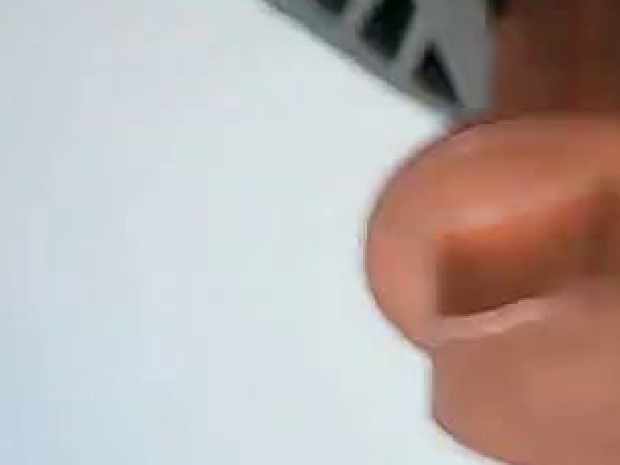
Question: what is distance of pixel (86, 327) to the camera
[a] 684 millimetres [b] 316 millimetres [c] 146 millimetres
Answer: [b] 316 millimetres

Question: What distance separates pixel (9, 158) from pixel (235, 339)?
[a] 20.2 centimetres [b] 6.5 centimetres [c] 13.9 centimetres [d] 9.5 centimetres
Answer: [d] 9.5 centimetres

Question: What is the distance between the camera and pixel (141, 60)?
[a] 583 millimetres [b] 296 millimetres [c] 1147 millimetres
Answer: [b] 296 millimetres

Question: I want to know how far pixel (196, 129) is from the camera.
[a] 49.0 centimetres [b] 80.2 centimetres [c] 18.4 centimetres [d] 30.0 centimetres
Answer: [d] 30.0 centimetres

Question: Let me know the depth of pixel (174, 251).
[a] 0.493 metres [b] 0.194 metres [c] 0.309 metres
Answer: [c] 0.309 metres

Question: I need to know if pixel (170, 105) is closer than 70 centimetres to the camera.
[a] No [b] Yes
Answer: [b] Yes

